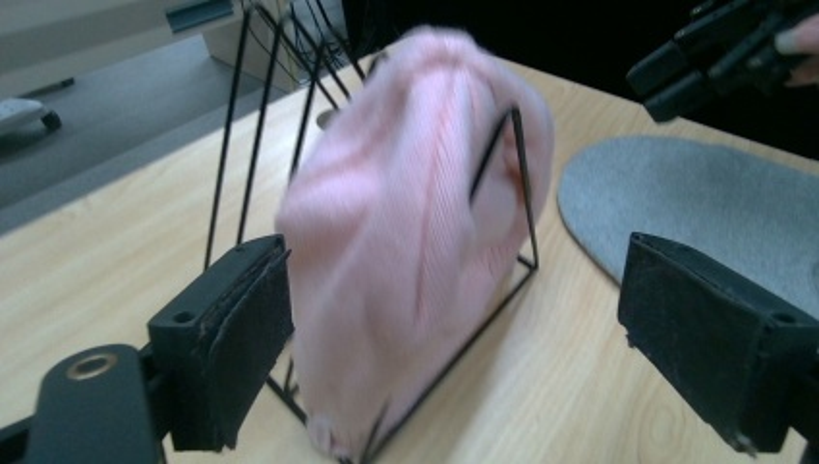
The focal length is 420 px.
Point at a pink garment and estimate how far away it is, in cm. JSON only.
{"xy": [402, 258], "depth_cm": 12.2}
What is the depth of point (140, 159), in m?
1.354
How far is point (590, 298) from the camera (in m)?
0.304
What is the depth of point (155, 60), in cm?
183.9
